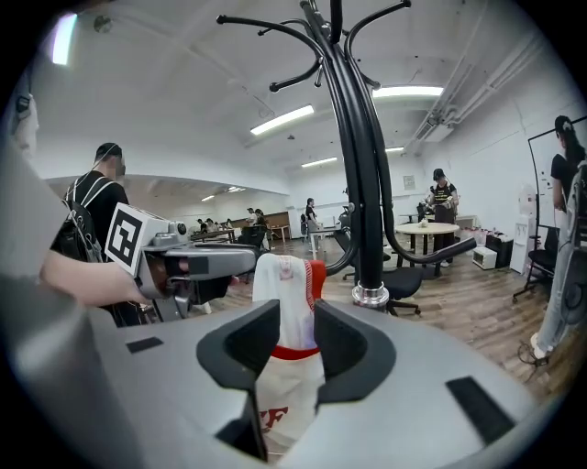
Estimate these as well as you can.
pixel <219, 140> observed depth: 2.8m
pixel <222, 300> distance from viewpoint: 1.9m
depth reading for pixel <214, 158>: 2.8m
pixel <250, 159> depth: 3.9m
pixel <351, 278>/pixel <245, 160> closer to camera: Pixel <351, 278>
